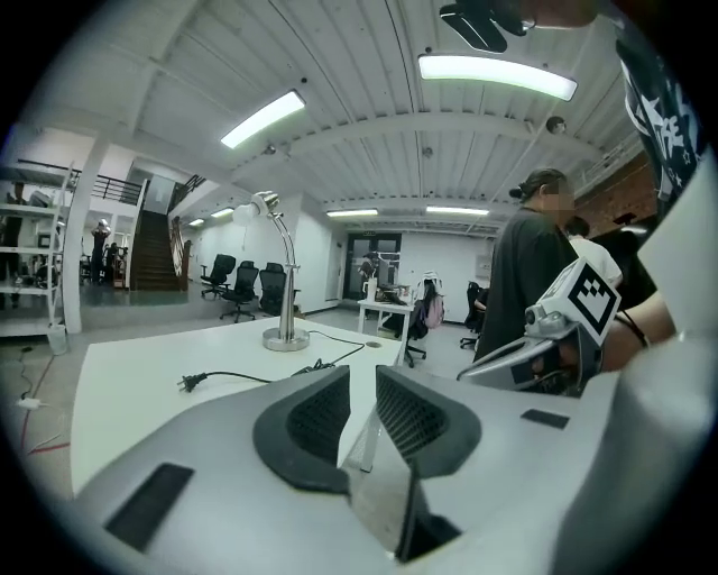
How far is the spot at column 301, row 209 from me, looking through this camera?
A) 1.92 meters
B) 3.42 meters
B) 3.42 meters
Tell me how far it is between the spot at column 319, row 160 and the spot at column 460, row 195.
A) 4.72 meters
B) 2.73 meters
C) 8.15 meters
B) 2.73 meters
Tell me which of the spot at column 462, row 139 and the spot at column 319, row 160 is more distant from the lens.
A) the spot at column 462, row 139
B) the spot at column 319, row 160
B) the spot at column 319, row 160
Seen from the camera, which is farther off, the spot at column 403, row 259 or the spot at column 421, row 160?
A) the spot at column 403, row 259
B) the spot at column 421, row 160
A) the spot at column 403, row 259
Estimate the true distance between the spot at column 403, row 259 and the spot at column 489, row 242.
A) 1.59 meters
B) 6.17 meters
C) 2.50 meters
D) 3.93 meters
C) 2.50 meters
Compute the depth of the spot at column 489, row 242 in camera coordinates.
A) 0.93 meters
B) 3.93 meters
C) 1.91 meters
B) 3.93 meters
